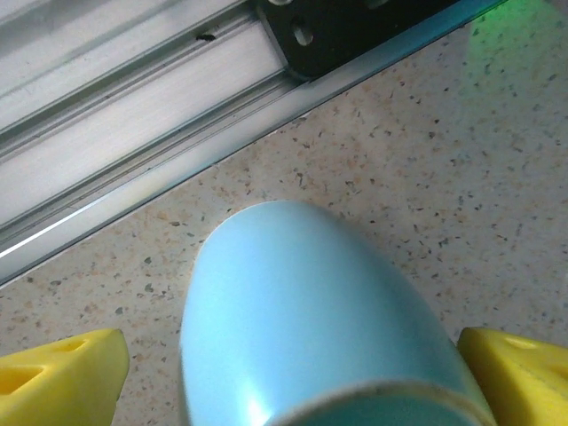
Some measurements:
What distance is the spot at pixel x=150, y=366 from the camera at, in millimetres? Estimated at 160 millimetres.
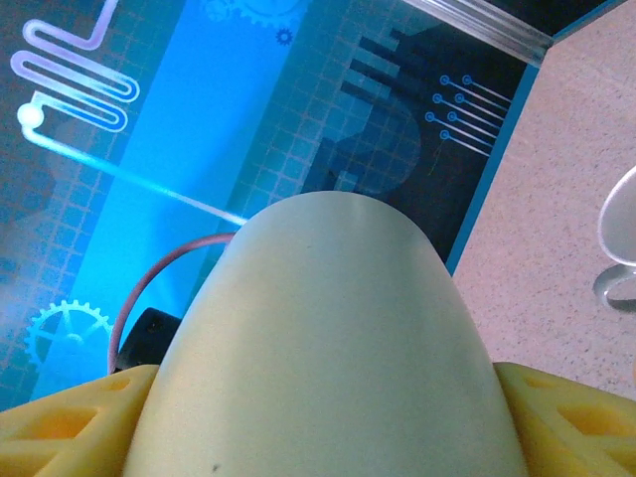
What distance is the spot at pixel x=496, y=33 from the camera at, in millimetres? Estimated at 699 millimetres.
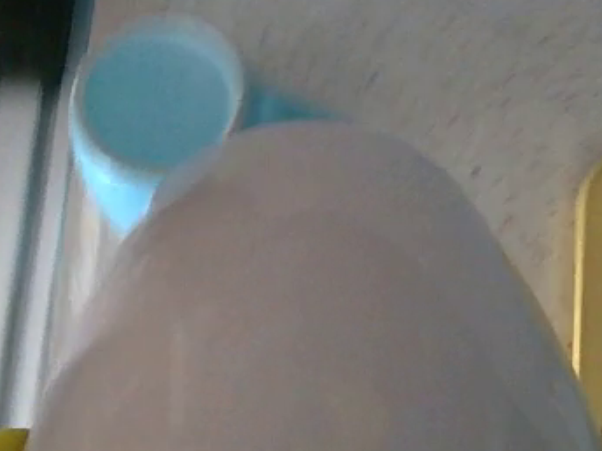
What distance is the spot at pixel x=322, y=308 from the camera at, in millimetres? Estimated at 79 millimetres.
